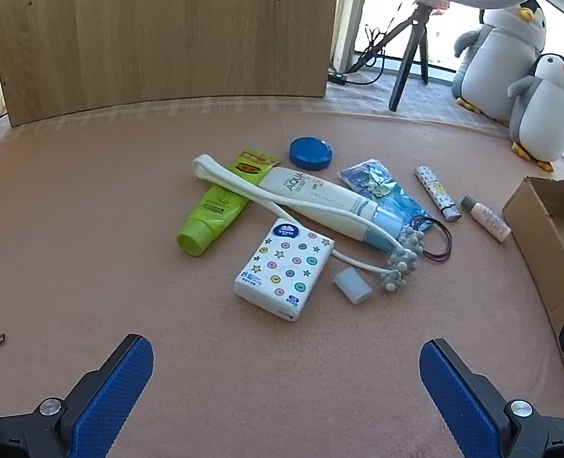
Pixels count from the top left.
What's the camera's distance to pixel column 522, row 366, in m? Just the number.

0.227

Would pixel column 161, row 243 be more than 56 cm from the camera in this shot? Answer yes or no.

no

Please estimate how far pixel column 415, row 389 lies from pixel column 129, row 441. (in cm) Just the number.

22.2

